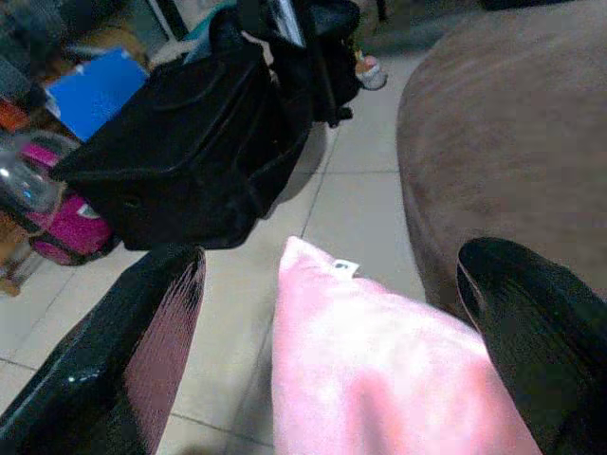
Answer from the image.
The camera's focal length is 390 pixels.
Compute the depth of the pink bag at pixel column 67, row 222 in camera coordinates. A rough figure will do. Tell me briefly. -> Approximately 87 cm.
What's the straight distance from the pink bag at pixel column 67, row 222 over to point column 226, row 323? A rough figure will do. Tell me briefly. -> Estimated: 46 cm.
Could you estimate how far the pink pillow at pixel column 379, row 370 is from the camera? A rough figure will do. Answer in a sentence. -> It's about 23 cm away.
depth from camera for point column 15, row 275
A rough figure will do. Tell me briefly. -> Somewhere near 99 cm.
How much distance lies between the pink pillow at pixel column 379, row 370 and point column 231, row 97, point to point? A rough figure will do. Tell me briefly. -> Looks like 68 cm.
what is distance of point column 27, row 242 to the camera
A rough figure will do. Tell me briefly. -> Close to 99 cm.
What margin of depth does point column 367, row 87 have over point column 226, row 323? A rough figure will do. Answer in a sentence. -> That's about 33 cm.
